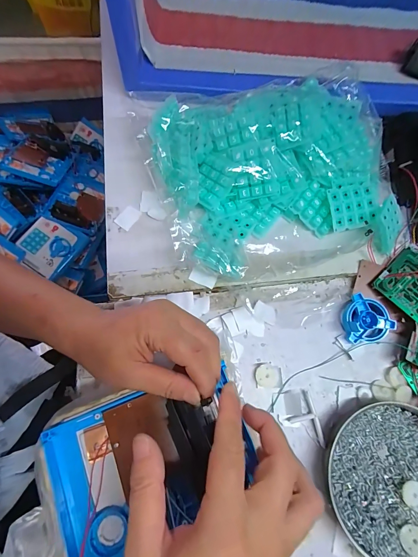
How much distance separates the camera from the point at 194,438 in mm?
231

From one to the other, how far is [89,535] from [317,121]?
446 mm

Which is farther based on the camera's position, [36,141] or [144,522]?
[36,141]

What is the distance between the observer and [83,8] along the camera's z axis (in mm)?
1108

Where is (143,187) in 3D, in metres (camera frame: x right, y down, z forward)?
(-0.082, -0.114, 0.353)

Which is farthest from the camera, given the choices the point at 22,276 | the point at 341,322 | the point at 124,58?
the point at 124,58

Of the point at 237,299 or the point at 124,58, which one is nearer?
the point at 237,299

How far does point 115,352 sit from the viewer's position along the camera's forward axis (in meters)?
0.206

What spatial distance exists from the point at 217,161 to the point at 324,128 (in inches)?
4.94

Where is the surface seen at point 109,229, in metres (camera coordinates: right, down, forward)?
(-0.116, -0.057, 0.328)

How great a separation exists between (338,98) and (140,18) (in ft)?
0.864

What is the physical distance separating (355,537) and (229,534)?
195mm

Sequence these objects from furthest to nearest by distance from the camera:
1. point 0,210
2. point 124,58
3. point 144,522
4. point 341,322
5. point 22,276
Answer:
point 0,210 → point 124,58 → point 341,322 → point 22,276 → point 144,522

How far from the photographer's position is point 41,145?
2.537ft

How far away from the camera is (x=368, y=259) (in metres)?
0.340

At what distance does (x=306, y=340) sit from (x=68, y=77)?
3.283 ft

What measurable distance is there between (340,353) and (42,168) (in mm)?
806

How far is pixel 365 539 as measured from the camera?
25.2cm

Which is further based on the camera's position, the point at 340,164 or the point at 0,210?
the point at 0,210

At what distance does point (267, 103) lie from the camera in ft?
1.171

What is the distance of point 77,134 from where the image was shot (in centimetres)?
94.2

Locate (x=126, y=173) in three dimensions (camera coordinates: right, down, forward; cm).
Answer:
(-10.8, -13.7, 36.7)

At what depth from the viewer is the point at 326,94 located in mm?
345
